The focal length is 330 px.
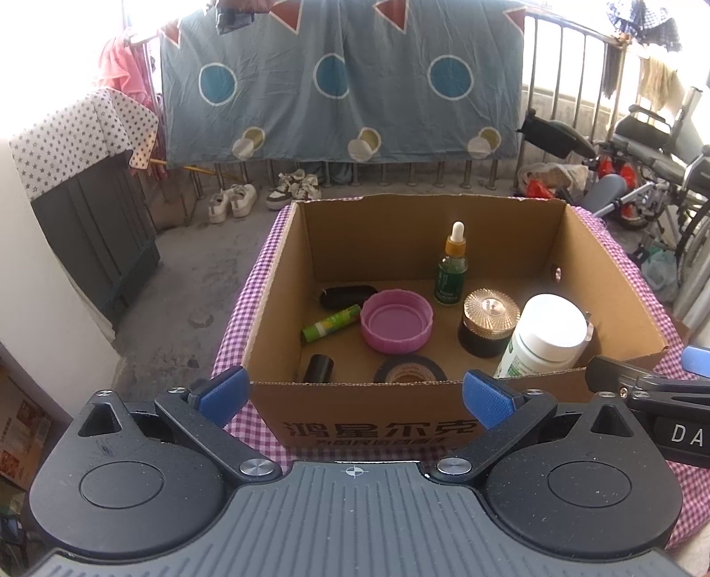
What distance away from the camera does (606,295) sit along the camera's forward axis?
0.25 meters

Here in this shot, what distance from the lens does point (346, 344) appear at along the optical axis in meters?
0.32

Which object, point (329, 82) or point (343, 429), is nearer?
point (343, 429)

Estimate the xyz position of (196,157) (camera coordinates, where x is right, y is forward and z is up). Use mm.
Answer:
(-798, 1437, 679)

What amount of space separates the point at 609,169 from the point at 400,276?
1438 millimetres

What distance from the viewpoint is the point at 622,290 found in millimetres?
222

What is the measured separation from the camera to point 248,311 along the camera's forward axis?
14.38 inches

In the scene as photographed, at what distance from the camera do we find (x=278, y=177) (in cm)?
157.5

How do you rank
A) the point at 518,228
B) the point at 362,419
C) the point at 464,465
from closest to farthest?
the point at 464,465 < the point at 362,419 < the point at 518,228

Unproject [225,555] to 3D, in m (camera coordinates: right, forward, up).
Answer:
(-0.020, 0.036, -0.040)

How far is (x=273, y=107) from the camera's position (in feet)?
4.28

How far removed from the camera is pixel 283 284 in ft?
0.85

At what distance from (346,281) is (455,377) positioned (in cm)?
17.0

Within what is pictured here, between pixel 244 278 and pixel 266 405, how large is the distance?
100.8cm

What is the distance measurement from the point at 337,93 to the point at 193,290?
1003mm

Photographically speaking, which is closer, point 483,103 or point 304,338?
point 304,338

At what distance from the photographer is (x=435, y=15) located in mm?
1004

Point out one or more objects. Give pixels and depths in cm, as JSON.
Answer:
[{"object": "dark cabinet", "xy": [93, 222], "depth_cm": 78.9}, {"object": "green tube", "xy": [331, 329], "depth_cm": 32.7}, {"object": "white-capped jar", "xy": [547, 335], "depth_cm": 18.9}, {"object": "tape roll", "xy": [408, 371], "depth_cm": 28.3}, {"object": "open cardboard box", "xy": [612, 284], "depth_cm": 23.7}, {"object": "blue patterned sheet", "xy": [337, 84], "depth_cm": 123.3}]
